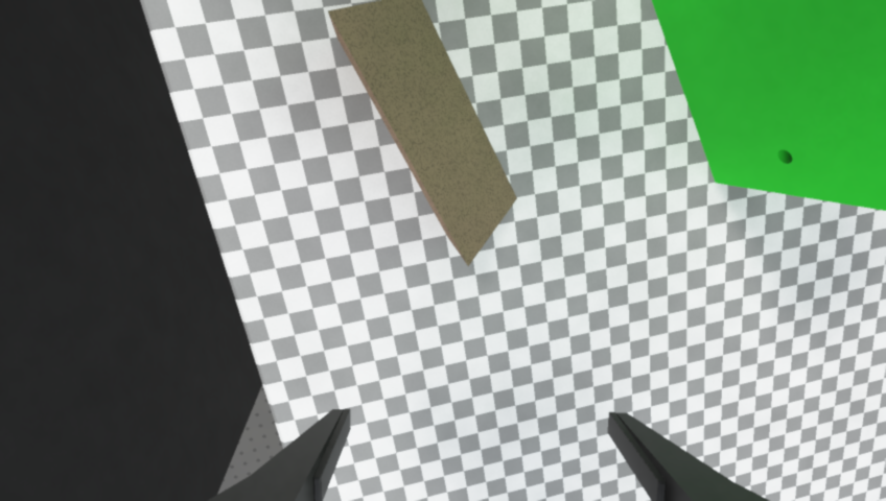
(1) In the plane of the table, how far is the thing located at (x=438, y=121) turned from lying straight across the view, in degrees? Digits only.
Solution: 62
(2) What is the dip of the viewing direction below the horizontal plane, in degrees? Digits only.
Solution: 72
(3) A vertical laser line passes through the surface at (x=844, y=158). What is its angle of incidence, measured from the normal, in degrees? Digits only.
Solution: 90
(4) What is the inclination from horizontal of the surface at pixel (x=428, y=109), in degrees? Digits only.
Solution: 50
